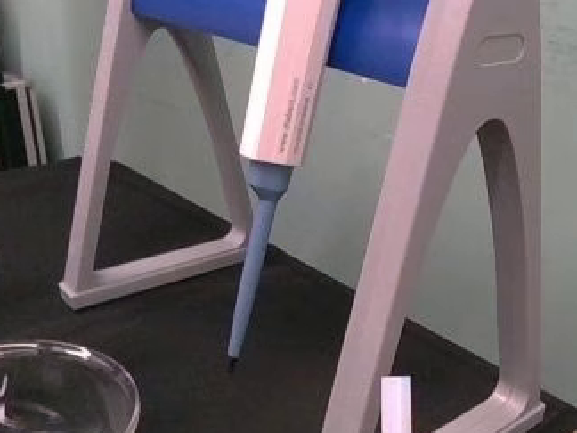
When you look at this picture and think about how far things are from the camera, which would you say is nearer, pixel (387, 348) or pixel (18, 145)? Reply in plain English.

The closer one is pixel (387, 348).

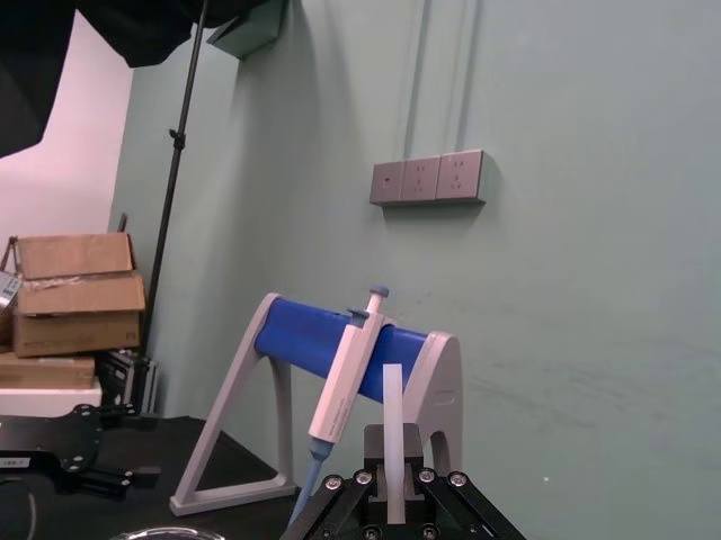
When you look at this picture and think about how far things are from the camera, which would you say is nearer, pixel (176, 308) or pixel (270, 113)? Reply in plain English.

The closer one is pixel (270, 113).

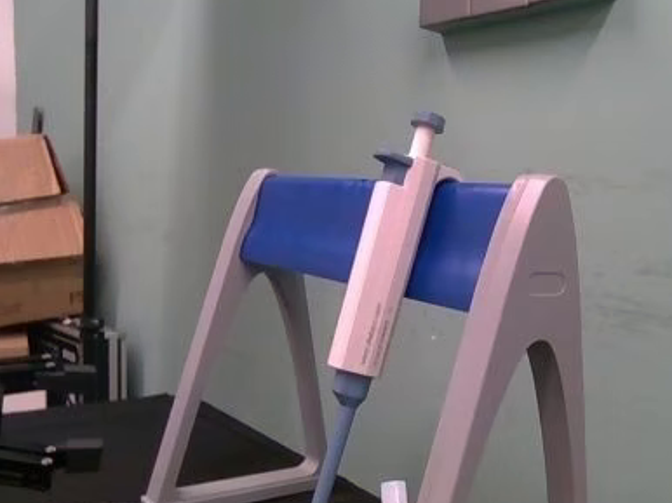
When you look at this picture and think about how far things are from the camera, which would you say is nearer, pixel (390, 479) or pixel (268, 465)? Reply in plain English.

The closer one is pixel (268, 465).

